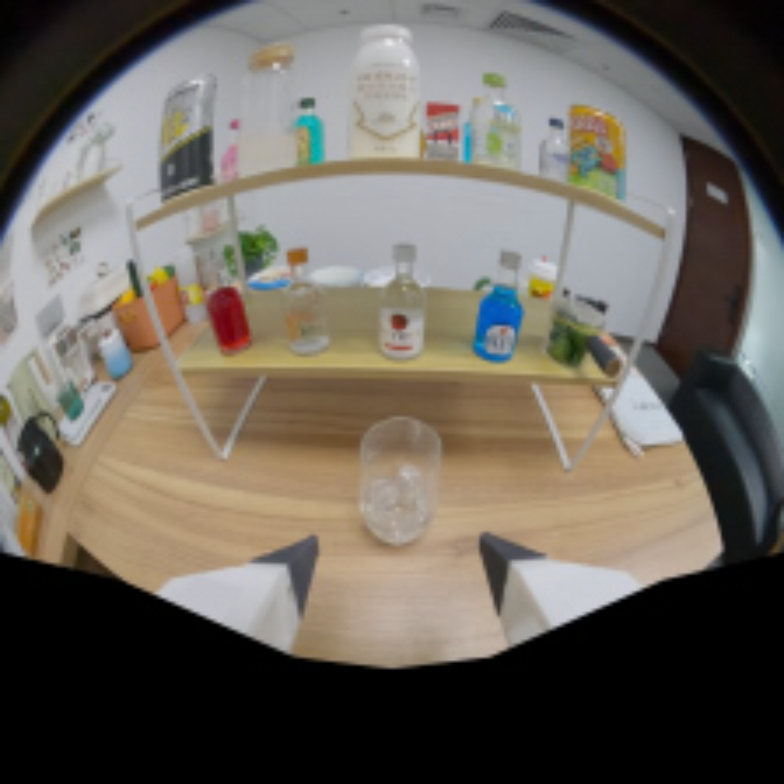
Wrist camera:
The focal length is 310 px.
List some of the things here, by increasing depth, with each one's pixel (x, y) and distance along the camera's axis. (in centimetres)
1. clear bottle with label: [404, 302], 23.3 cm
2. clear bottle with label: [306, 302], 24.3 cm
3. blue liquid bottle: [498, 320], 24.3 cm
4. red liquid bottle: [229, 320], 25.8 cm
5. clear glass cup: [400, 460], 28.6 cm
6. two-tier wooden shelf: [351, 316], 33.9 cm
7. glass jar with leaves: [260, 246], 123.7 cm

